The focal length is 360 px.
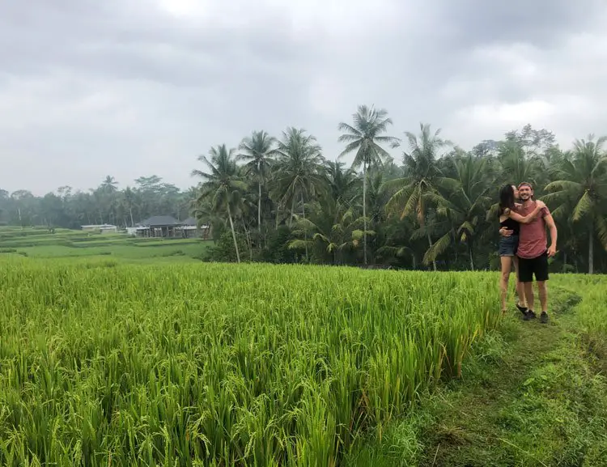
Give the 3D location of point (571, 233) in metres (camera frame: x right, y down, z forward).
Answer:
(13.24, 0.00, 17.97)

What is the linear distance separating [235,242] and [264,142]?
307 inches

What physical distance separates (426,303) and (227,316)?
2270 millimetres

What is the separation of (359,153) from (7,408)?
71.8 feet

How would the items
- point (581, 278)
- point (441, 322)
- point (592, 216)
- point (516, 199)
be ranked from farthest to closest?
point (592, 216), point (581, 278), point (516, 199), point (441, 322)

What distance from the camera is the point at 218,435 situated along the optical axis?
1897 mm

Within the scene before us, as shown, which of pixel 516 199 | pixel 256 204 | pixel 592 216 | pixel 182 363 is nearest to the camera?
pixel 182 363

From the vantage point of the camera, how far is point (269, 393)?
7.54 feet

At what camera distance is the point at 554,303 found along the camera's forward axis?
5.39m

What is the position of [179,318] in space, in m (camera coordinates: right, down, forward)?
(-1.46, 1.00, 4.28)

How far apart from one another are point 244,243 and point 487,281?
2408cm

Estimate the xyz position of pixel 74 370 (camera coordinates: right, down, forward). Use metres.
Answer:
(-1.78, 1.06, 2.82)

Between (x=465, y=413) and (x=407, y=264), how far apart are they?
22857 millimetres

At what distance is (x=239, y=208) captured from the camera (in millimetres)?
26531

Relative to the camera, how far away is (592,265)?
1727 cm

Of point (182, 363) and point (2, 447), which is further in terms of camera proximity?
point (182, 363)

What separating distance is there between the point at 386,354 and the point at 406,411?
1.27ft

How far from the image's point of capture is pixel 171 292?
6336 millimetres

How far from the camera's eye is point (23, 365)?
2916 mm

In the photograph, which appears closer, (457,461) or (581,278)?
(457,461)

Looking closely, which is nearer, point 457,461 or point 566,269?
point 457,461

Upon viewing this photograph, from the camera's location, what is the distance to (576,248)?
61.6 feet

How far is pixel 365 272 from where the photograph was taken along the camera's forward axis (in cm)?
967
